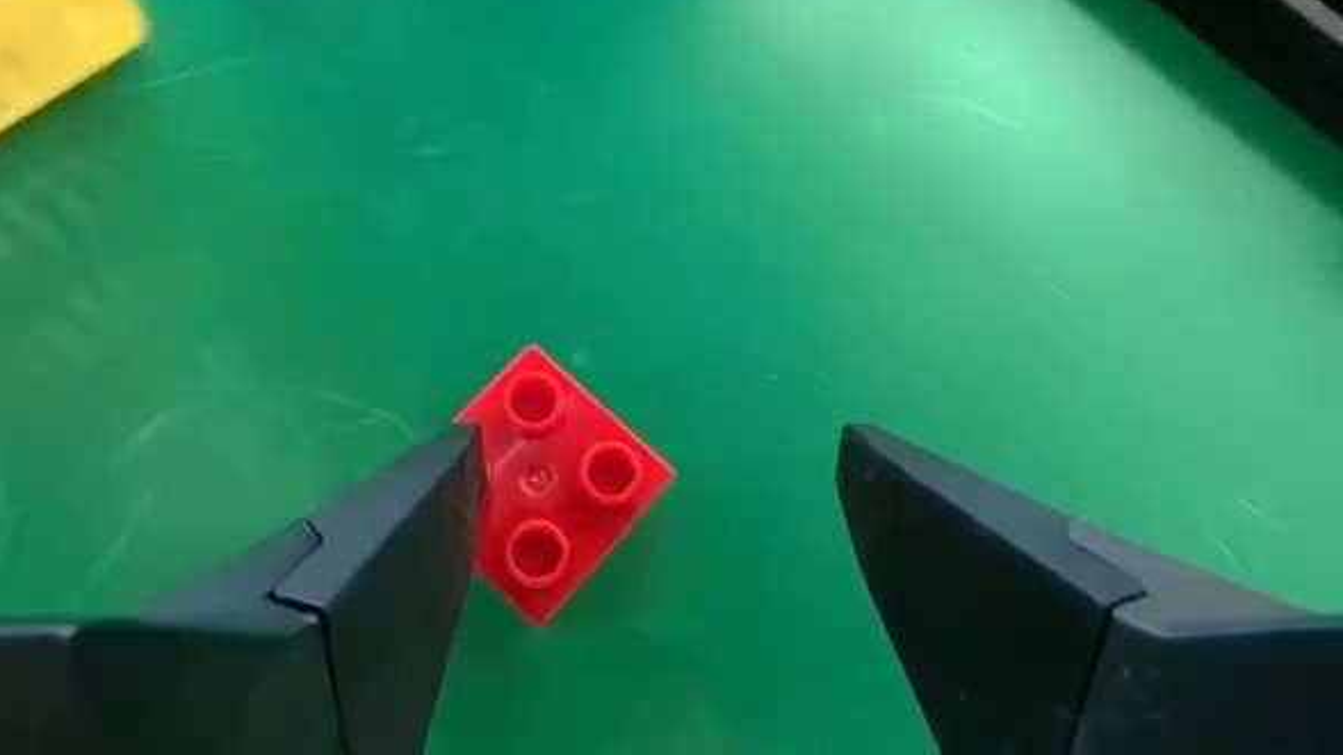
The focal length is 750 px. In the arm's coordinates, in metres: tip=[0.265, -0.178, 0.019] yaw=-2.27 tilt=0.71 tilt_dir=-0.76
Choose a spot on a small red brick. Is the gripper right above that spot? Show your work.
Small red brick: at (564, 477)
Spot straight below the gripper: (674, 482)
Error right in the picture ≈ -0.017 m
Error up in the picture ≈ 0.000 m
Picture right, in the arm's axes = (cos(yaw), sin(yaw)) = (cos(-2.27), sin(-2.27)) = (-0.644, -0.765)
Picture up, in the arm's axes = (-sin(yaw), cos(yaw)) = (0.765, -0.644)
Move = error right · picture right + error up · picture up = -0.017 · (-0.644, -0.765) + 0.000 · (0.765, -0.644) = (0.011, 0.013) m
New position = tip + move = (0.265, -0.178) + (0.011, 0.013) = (0.276, -0.165) m
Length of the move = √(0.011² + 0.013²) = 0.017 m
Lined up (within 0.02 m)? 0.017 < 0.02, so yes
